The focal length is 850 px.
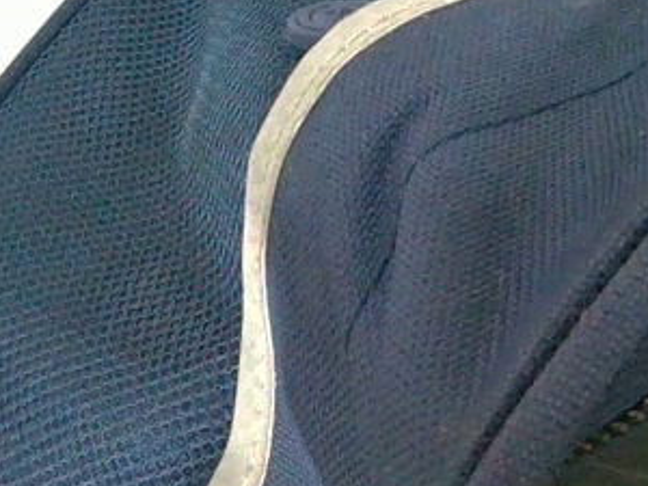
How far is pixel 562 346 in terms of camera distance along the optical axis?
0.240 ft

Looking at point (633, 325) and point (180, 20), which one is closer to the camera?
point (633, 325)

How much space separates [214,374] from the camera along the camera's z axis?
136 millimetres

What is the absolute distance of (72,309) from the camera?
0.485ft

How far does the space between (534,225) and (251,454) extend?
62 mm

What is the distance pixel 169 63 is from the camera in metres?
0.163

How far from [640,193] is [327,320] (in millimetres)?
51

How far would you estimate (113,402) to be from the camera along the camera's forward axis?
13.8 cm

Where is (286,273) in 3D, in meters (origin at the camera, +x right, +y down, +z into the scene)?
(-0.005, 0.005, 0.128)

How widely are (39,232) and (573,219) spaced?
103 millimetres

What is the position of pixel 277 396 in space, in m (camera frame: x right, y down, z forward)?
(-0.007, 0.023, 0.127)

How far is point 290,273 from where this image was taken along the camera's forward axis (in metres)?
0.127

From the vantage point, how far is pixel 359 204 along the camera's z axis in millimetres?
117

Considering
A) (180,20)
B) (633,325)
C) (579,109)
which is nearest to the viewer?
(633,325)

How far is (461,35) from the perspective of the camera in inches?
4.68

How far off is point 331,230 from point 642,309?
0.183 ft

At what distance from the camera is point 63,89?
0.543 feet

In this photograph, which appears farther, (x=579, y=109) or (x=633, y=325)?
(x=579, y=109)

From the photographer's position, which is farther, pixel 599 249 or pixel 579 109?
pixel 579 109

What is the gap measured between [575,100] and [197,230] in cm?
7.1

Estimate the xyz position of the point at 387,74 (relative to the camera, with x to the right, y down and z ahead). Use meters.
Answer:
(0.009, -0.024, 0.123)

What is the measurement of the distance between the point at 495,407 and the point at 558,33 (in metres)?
0.057

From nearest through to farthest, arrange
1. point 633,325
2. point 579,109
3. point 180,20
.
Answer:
1. point 633,325
2. point 579,109
3. point 180,20
